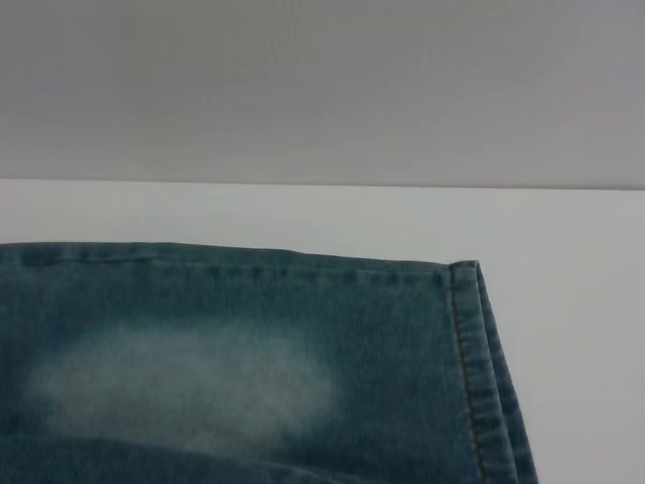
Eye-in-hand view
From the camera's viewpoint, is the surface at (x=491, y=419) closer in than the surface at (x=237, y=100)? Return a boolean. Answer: true
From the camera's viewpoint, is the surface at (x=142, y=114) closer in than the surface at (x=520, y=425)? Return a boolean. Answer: false
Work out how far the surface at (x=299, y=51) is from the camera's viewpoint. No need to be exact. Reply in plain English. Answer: From the viewpoint of this photo, the surface at (x=299, y=51) is 39 cm away.
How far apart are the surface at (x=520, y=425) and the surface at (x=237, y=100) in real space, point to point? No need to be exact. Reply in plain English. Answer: The 3D distance between the surface at (x=520, y=425) and the surface at (x=237, y=100) comes to 27 cm.
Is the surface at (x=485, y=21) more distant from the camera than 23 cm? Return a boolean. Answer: true
